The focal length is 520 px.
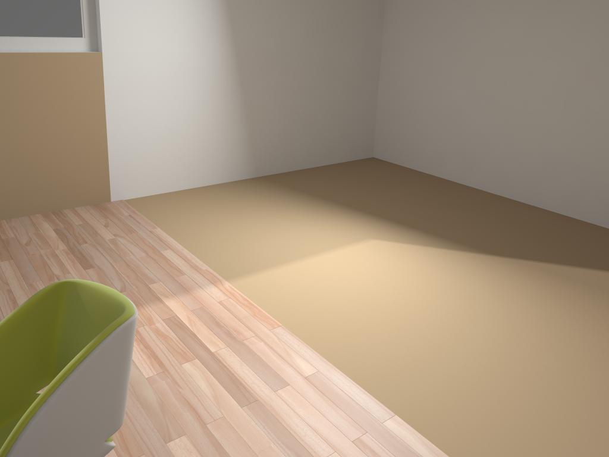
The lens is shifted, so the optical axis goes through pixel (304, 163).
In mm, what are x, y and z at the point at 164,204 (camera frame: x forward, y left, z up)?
(4650, 1244, -366)

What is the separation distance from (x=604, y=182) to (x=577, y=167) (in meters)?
0.25

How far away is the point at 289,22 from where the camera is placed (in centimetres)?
540

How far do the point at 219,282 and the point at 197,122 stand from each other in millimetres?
2121

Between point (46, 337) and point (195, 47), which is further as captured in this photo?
point (195, 47)

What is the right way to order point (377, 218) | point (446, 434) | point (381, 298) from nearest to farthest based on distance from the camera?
point (446, 434), point (381, 298), point (377, 218)

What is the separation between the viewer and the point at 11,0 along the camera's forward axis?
395 cm

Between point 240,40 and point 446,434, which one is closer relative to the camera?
point 446,434

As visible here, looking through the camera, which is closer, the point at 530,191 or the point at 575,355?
the point at 575,355

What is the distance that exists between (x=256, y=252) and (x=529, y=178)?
2840 millimetres

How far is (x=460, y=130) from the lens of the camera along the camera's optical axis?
5.57 meters

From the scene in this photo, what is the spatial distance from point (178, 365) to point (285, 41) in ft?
12.1

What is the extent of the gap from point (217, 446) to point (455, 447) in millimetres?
936

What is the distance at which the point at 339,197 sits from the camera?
16.6 feet

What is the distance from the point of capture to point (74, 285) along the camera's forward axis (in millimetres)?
1599

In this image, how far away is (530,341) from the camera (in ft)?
9.21

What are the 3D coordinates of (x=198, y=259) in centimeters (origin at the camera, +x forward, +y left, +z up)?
(361, 73, -66)

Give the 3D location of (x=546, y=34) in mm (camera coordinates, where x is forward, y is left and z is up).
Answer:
(4713, -2177, 1160)

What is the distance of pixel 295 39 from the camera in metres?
5.49

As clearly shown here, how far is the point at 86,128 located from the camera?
4391 millimetres

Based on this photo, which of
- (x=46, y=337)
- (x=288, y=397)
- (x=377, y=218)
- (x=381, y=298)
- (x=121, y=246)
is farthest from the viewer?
(x=377, y=218)

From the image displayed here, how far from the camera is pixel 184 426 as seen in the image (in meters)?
2.12

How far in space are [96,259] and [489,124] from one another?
3.85 meters
